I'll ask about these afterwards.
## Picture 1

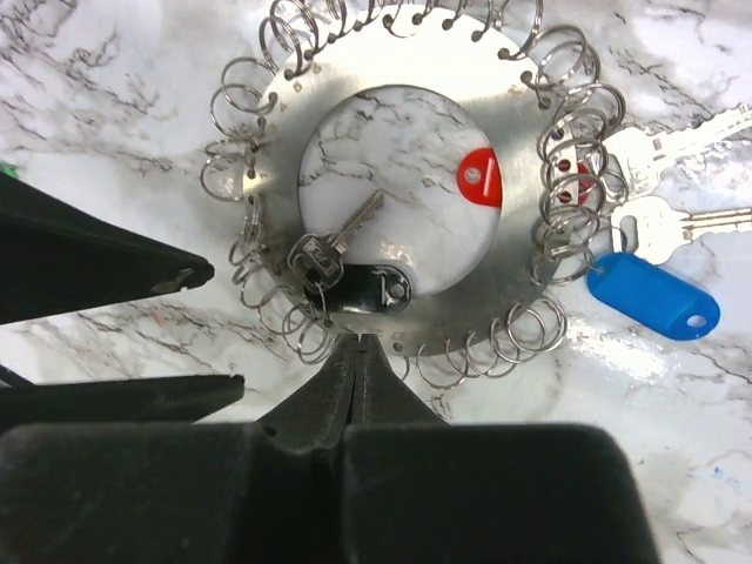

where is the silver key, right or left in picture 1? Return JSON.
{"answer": "right"}
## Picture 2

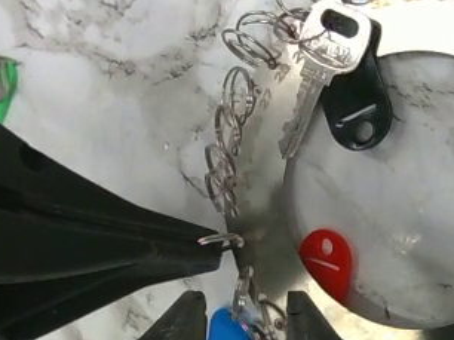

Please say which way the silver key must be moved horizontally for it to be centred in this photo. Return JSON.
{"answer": "left"}
